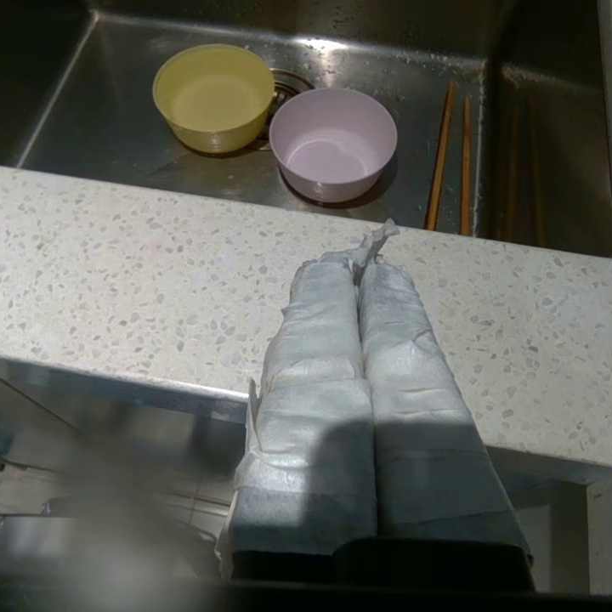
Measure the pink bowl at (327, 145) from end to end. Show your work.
True span: about 12.1 cm
Edges: (271, 145), (396, 145)
Span in the image = 396 - 271 = 125 px
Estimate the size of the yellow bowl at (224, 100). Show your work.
True span: about 11.6 cm
Edges: (154, 82), (267, 111)
Span in the image = sqrt((267 - 154)^2 + (111 - 82)^2) = 117 px
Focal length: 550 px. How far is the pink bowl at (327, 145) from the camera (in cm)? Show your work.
Depth = focal length * true span / span in the image = 550 * 12.1 / 125 = 53.2 cm
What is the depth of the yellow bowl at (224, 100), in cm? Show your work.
Depth = focal length * true span / span in the image = 550 * 11.6 / 117 = 54.5 cm
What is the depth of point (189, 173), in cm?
55.4
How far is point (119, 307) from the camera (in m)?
0.25
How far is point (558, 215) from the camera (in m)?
0.35
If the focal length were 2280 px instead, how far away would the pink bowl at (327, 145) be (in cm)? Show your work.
Depth = focal length * true span / span in the image = 2280 * 12.1 / 125 = 220.7 cm
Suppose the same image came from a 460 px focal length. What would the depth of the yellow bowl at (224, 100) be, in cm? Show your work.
Depth = focal length * true span / span in the image = 460 * 11.6 / 117 = 45.6 cm
